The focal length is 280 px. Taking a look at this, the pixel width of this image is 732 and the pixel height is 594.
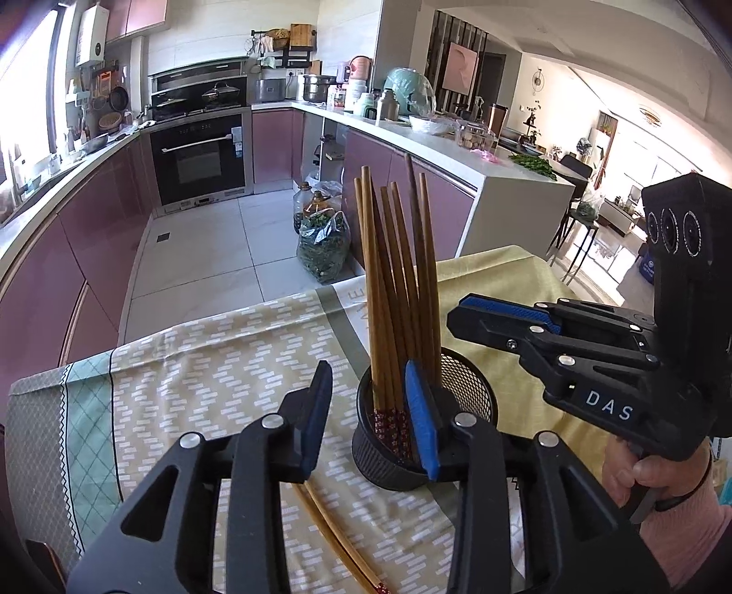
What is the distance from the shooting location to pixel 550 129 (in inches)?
145.51

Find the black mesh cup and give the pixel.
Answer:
(467,406)

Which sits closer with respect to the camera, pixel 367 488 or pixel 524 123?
pixel 367 488

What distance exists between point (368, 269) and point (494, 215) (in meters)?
0.671

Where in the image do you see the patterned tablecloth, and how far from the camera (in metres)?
(192, 365), 0.240 metres

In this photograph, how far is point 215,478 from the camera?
0.197 ft

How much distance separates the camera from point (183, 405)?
210 millimetres

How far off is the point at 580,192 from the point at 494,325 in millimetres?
2496

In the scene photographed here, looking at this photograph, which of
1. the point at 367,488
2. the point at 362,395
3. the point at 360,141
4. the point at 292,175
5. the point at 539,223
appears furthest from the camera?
the point at 292,175

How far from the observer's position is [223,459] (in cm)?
6.3

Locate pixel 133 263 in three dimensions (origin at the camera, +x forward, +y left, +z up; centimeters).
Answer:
(126.3, 142.1, 19.8)

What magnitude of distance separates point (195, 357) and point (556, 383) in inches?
11.76

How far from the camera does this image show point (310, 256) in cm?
136.5

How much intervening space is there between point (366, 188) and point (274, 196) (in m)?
2.267

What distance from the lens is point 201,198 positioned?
1.905 metres

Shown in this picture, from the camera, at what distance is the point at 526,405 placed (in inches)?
10.04

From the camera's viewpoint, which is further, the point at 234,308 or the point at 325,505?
the point at 234,308

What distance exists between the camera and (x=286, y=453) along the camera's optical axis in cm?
6.7

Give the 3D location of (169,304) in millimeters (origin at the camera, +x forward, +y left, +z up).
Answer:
(1196, 1027, -44)
